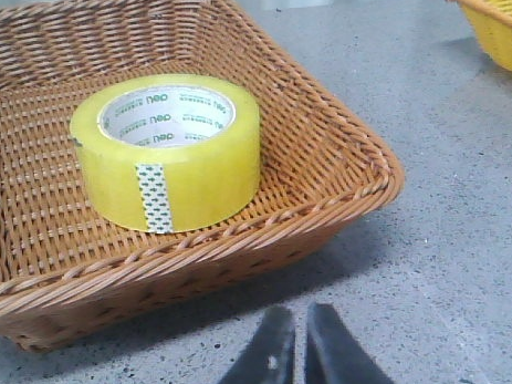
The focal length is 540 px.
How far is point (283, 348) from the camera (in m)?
0.09
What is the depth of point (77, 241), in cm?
31.6
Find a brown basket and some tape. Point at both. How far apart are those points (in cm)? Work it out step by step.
Brown basket: at (63, 249), depth ≈ 31.0 cm
Tape: at (142, 188), depth ≈ 30.0 cm
Gap across the image ≈ 5.8 cm
Depth gap = 31.0 − 30.0 = 1.0 cm
Distance = √(gap across the image² + depth gap²) = √(5.8² + 1.0²) = 5.9 cm
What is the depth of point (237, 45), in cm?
43.7
